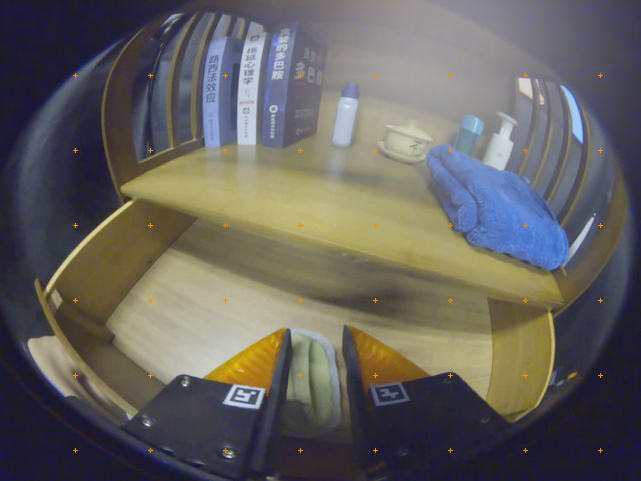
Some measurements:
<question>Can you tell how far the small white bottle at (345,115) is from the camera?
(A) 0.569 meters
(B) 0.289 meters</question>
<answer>B</answer>
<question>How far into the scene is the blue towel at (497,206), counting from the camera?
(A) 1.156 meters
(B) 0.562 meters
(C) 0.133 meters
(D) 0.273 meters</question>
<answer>C</answer>
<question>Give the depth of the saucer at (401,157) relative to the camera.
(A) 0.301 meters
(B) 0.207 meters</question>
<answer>A</answer>
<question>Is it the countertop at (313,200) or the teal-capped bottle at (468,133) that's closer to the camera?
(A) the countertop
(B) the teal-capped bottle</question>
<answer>A</answer>
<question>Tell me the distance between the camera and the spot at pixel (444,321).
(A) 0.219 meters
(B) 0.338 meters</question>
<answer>A</answer>
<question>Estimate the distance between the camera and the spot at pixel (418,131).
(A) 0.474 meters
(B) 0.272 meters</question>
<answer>B</answer>
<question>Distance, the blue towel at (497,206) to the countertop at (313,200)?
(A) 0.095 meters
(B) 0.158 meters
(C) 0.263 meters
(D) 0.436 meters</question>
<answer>B</answer>
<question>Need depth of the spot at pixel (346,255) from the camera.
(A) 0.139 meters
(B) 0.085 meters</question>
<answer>A</answer>
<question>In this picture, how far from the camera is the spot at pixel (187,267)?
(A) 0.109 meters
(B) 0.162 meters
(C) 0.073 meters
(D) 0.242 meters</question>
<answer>D</answer>
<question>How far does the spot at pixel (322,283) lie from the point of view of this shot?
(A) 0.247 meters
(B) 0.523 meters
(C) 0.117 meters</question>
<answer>A</answer>
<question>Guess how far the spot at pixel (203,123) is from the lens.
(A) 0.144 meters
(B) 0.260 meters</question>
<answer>B</answer>
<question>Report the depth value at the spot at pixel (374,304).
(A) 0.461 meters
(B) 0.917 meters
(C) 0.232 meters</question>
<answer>C</answer>
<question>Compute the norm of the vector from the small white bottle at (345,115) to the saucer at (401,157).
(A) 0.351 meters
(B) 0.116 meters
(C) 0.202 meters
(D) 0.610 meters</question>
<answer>B</answer>
